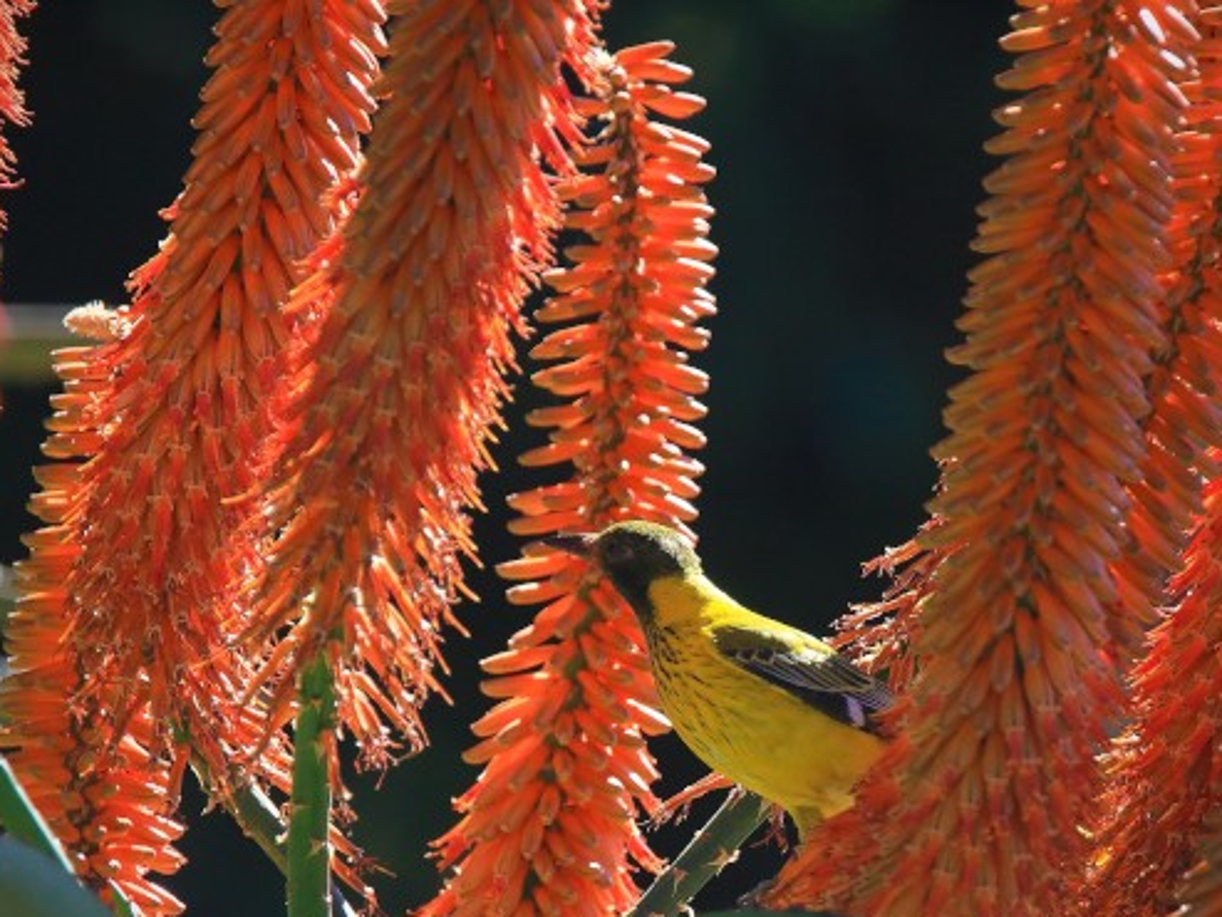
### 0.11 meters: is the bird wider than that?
no

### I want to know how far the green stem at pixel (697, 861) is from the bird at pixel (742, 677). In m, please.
0.36

